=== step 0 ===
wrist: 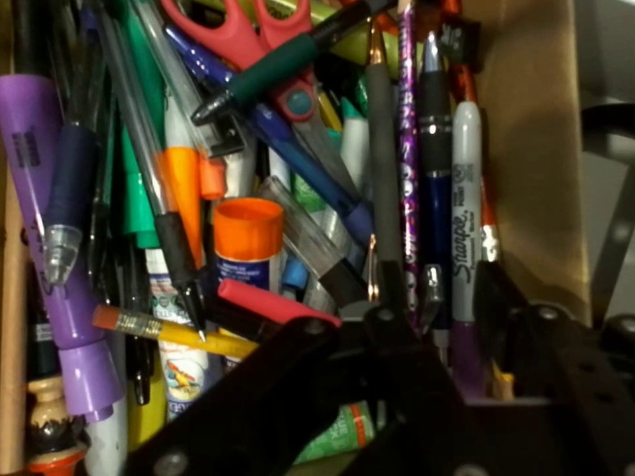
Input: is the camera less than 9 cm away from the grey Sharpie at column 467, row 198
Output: no
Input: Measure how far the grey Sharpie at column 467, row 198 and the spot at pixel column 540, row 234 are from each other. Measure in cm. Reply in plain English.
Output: The actual distance between the grey Sharpie at column 467, row 198 and the spot at pixel column 540, row 234 is close to 3 cm.
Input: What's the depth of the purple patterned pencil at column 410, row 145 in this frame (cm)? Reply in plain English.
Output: In camera coordinates, the purple patterned pencil at column 410, row 145 has a depth of 19 cm.
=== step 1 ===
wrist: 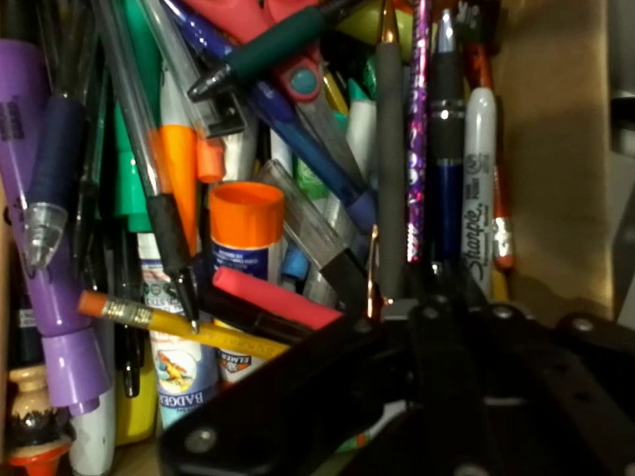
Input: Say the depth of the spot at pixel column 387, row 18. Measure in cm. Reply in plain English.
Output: The spot at pixel column 387, row 18 has a depth from the camera of 18 cm.
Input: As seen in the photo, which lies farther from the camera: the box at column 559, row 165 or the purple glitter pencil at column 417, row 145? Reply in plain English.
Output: Checking the box at column 559, row 165 against the purple glitter pencil at column 417, row 145, the farther from the camera turns out to be the purple glitter pencil.
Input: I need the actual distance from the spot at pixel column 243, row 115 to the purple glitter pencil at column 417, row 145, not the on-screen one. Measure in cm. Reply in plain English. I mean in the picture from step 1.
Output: The real-world distance between the spot at pixel column 243, row 115 and the purple glitter pencil at column 417, row 145 is approximately 7 cm.
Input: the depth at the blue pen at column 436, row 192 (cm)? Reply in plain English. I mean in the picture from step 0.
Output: Measured from the camera, the blue pen at column 436, row 192 is 19 cm away.
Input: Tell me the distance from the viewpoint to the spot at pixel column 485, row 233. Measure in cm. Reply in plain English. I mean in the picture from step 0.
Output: The camera's distance to the spot at pixel column 485, row 233 comes out to 19 cm.
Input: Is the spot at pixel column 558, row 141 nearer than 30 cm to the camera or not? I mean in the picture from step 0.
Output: yes
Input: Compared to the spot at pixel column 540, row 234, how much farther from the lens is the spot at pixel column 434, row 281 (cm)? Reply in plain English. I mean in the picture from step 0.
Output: Along the optical axis, the spot at pixel column 434, row 281 is offset behind the spot at pixel column 540, row 234 by 3 cm.
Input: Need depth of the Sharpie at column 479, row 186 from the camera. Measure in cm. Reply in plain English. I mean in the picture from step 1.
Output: From the lens, the Sharpie at column 479, row 186 is about 17 cm away.
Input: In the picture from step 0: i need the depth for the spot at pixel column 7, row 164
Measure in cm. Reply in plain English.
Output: Along the camera's viewing axis, the spot at pixel column 7, row 164 is 19 cm out.
